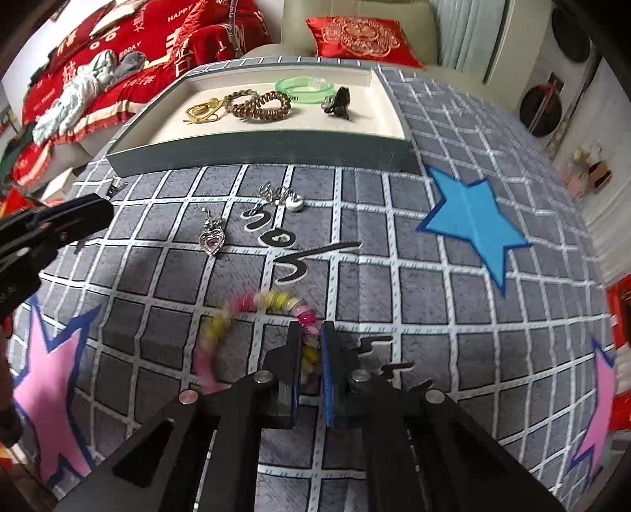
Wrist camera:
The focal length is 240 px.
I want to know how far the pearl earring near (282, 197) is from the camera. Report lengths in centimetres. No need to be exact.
Depth: 17 centimetres.
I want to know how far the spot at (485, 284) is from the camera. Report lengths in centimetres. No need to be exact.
Depth: 14 centimetres.
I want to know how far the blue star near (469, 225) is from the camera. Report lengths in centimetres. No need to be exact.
Depth: 17 centimetres.
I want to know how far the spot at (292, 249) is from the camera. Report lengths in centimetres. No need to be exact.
Depth: 15 centimetres.
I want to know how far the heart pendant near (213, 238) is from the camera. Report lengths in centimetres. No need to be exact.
Depth: 15 centimetres.
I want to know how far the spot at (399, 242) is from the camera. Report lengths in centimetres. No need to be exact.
Depth: 16 centimetres.
